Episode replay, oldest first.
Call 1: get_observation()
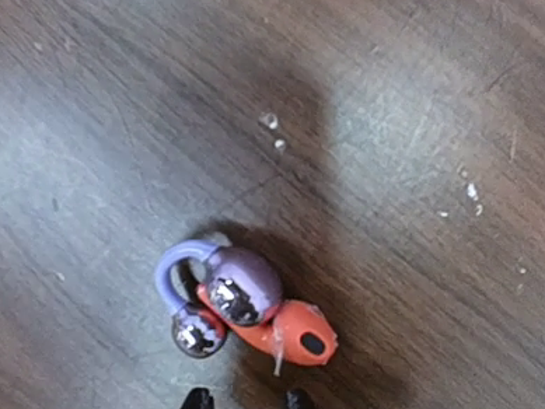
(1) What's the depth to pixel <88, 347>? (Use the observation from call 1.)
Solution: Roughly 11.9 cm.
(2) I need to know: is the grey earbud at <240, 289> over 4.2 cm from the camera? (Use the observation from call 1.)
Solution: Yes.
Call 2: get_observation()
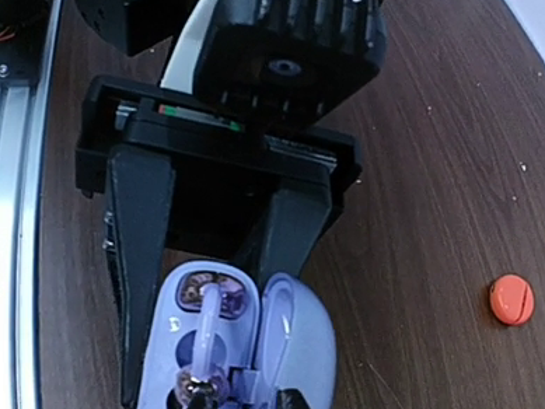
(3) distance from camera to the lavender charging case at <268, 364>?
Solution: Roughly 11.4 cm.
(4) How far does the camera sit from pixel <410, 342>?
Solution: Roughly 38.8 cm.
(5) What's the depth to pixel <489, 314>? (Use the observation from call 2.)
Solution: Roughly 42.0 cm.
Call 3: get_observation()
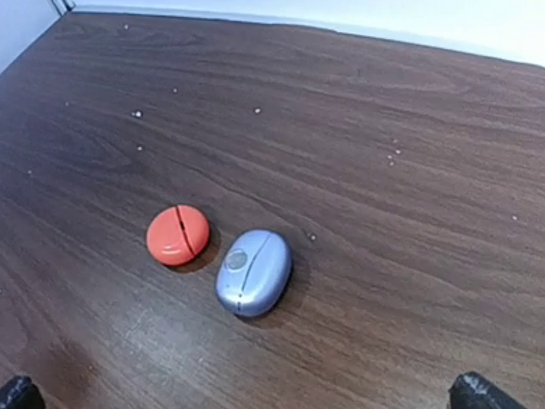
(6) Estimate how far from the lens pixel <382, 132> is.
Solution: Roughly 39.4 cm.
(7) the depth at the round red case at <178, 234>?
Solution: Roughly 35.8 cm.
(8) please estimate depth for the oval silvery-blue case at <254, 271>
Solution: Roughly 31.6 cm.
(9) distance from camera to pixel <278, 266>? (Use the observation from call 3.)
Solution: Roughly 31.8 cm.
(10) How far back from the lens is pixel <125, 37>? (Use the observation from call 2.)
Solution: Roughly 23.2 cm.
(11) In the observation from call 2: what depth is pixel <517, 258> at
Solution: Roughly 46.0 cm.
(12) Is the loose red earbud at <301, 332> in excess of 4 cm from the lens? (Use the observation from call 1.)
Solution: Yes.
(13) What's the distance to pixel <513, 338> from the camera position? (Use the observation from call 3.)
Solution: Roughly 27.0 cm.
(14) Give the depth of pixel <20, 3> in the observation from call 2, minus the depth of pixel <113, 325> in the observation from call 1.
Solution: 27.4 cm.
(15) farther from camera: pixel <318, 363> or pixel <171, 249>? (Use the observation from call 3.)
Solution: Pixel <171, 249>.
